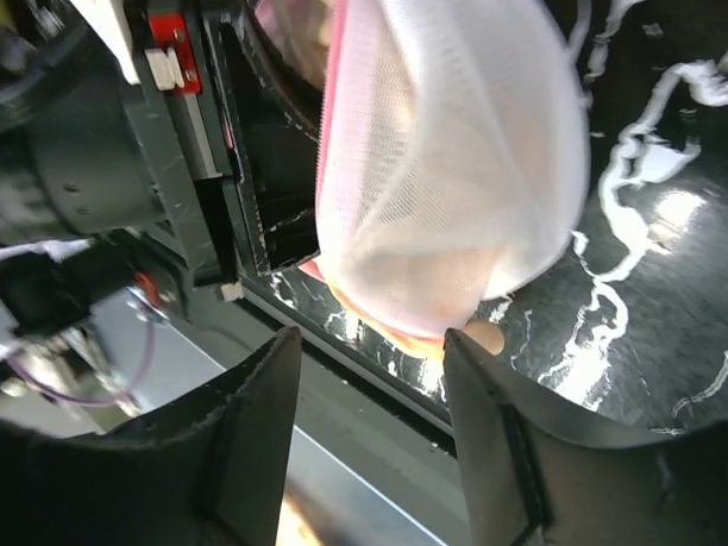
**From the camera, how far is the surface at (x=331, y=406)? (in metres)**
Roughly 0.408 metres.

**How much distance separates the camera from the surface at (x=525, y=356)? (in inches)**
I'd estimate 9.7 inches.

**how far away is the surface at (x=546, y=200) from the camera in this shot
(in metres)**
The depth is 0.155 metres.

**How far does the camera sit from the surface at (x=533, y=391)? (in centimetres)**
It's about 9.2 centimetres away.

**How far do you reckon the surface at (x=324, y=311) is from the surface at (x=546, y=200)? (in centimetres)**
roughly 21.9 centimetres

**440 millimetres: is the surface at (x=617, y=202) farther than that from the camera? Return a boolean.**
false

